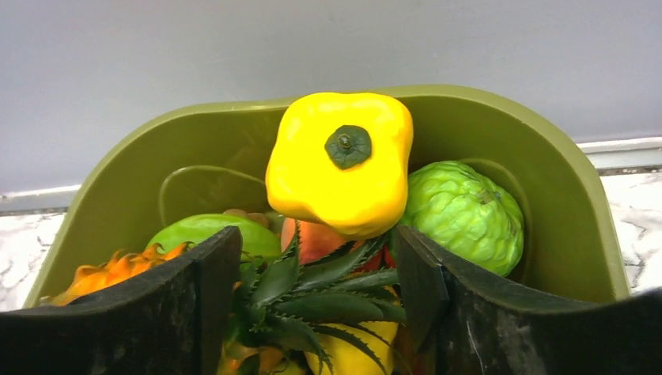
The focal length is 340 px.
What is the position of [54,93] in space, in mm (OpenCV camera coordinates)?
(-232, -79, 287)

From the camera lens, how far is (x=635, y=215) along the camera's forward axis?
0.276m

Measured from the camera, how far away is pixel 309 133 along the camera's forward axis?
0.166 metres

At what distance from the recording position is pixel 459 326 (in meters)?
0.072

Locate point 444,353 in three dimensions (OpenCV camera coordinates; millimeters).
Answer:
(27, 40, 81)

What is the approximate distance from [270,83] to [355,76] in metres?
0.066

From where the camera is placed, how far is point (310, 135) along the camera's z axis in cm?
16.6

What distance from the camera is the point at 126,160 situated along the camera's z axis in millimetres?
219

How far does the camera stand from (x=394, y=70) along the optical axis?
24.8cm

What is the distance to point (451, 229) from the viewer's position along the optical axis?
0.546 ft

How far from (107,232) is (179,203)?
5.0cm

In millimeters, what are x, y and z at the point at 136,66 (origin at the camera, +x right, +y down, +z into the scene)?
(-145, -90, 255)

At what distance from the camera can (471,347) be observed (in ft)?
0.218

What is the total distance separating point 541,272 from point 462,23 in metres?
0.153

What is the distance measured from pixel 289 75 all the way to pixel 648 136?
0.318 meters

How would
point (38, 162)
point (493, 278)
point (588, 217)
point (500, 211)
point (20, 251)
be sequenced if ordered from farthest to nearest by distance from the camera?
point (20, 251) → point (38, 162) → point (500, 211) → point (588, 217) → point (493, 278)

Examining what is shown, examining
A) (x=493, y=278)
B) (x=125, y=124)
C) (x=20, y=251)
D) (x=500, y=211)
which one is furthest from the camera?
(x=20, y=251)

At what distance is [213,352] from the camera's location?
10.6 cm

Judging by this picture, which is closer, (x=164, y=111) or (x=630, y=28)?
(x=630, y=28)

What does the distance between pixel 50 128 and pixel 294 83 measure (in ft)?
0.852

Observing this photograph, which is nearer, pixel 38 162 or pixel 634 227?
pixel 634 227

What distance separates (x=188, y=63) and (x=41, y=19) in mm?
89
